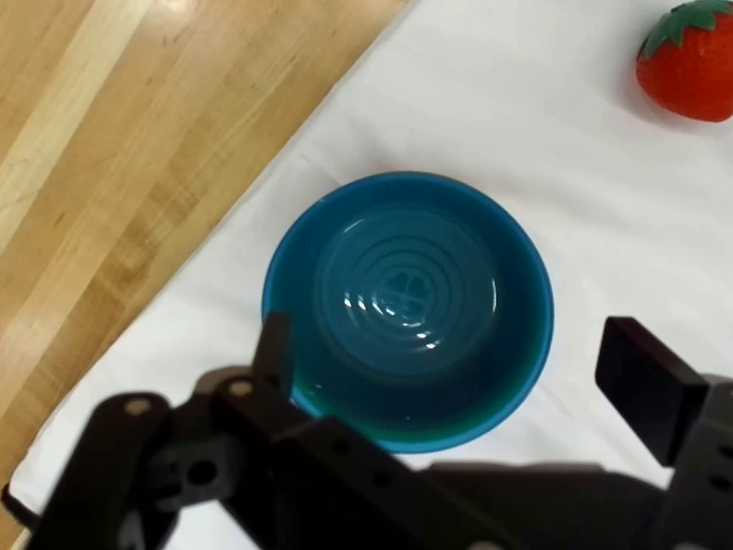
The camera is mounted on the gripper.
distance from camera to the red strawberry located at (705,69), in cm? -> Close to 23.4 centimetres.
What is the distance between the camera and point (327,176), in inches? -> Estimated at 11.5 inches.
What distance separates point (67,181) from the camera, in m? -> I'd estimate 0.314 metres.
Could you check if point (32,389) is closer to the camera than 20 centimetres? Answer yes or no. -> No
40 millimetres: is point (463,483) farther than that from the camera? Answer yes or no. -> Yes
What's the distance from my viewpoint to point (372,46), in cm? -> Somewhere near 28.2 centimetres.
